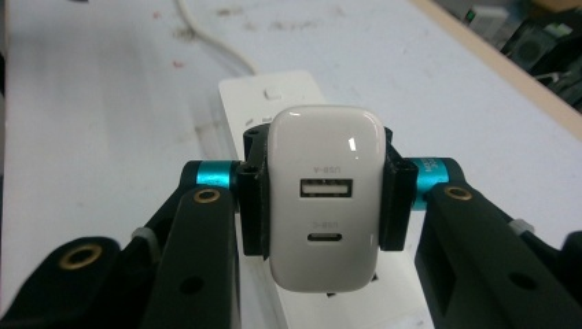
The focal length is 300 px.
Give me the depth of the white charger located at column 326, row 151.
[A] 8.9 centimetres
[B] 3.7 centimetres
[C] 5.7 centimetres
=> [A] 8.9 centimetres
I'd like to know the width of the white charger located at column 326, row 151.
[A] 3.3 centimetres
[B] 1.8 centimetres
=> [A] 3.3 centimetres
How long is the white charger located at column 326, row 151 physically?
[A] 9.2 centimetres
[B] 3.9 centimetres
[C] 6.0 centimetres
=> [C] 6.0 centimetres
